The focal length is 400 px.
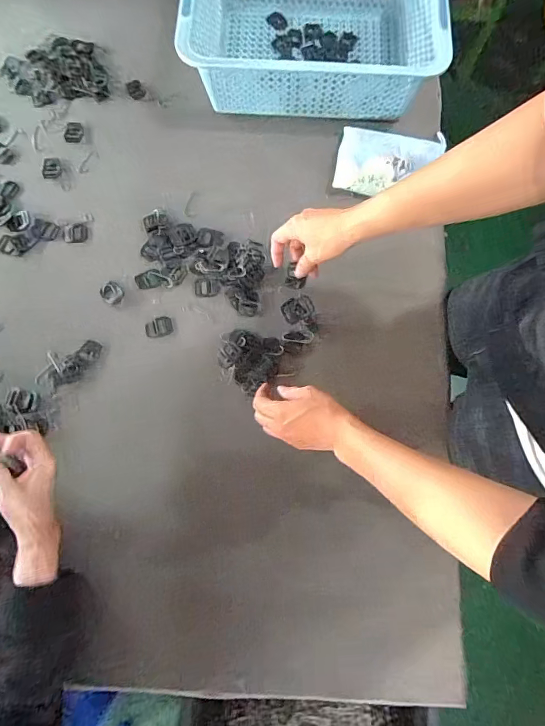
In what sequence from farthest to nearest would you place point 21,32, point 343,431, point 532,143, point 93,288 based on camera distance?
point 21,32
point 93,288
point 343,431
point 532,143

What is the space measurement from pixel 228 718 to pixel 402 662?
0.891 feet

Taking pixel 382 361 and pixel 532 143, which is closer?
pixel 532 143

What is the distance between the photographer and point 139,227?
0.628 metres

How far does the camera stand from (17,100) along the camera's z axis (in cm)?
68.8

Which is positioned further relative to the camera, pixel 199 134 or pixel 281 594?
pixel 199 134

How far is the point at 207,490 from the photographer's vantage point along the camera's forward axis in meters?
0.539

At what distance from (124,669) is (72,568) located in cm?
13.8

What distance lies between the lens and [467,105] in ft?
5.089

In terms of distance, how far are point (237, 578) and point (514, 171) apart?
53.5 cm

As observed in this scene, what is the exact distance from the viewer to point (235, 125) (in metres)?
0.673

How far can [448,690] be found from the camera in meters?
0.481

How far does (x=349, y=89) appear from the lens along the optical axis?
60.8 centimetres

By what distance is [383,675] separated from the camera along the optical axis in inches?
19.32

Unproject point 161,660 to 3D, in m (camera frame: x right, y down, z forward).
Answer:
(-0.136, 0.366, 0.502)

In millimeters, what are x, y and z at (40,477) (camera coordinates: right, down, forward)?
(-258, 128, 456)

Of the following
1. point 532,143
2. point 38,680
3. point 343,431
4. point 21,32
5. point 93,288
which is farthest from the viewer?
point 21,32

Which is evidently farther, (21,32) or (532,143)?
(21,32)

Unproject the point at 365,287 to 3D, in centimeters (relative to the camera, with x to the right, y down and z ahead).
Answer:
(14.5, -11.8, 61.6)

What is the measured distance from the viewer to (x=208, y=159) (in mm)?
659

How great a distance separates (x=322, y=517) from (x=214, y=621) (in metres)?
0.184

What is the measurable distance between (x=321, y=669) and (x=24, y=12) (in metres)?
1.160

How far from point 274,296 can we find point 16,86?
0.585 meters
